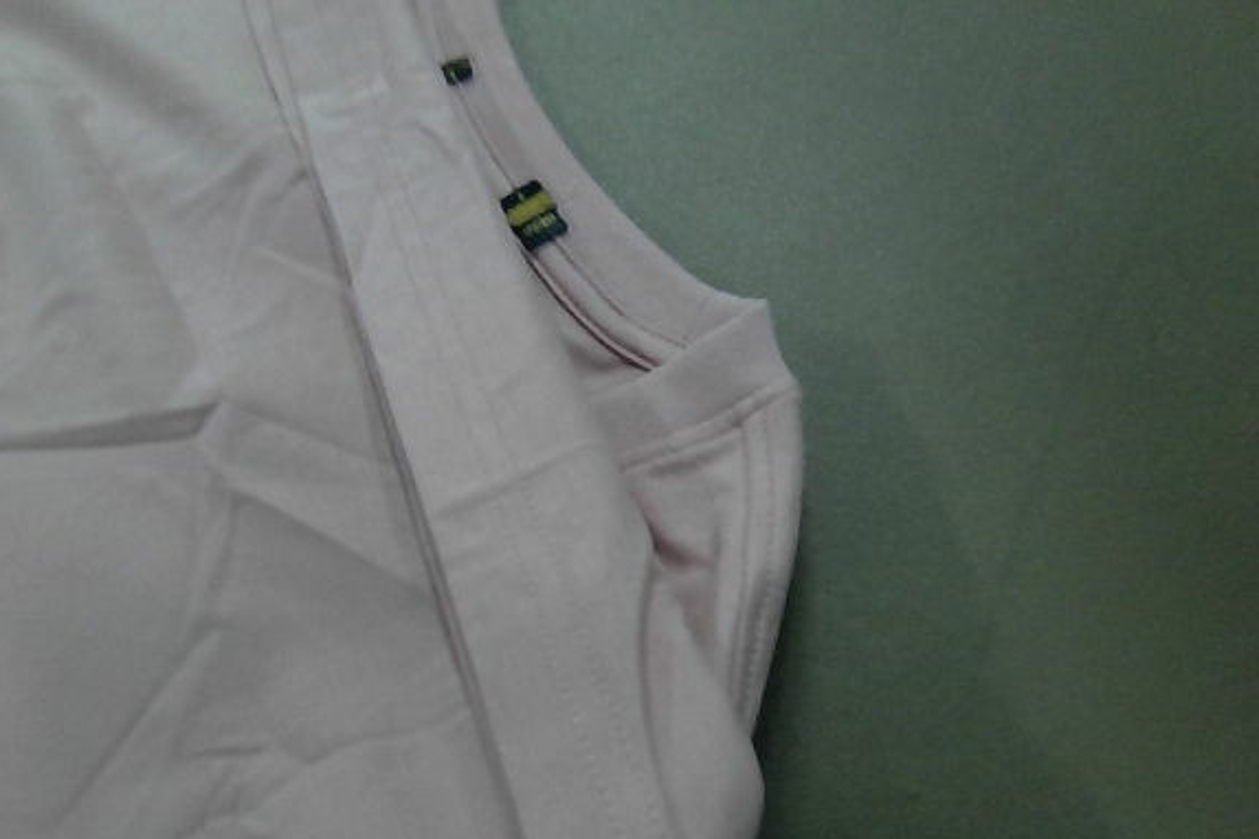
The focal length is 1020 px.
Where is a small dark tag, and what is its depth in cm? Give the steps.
Position in the image: (537, 214)
Opposite edges: (510, 229), (555, 201)
Size in the image = √((555 - 510)² + (229 - 201)²) = 53 px
Actual size ≈ 1.3 cm
Depth = focal length × actual size / size in the image = 1020 × 1.3 / 53 = 25.0 cm
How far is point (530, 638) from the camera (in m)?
0.215
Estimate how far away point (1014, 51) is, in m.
0.248
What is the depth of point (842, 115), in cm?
25.0
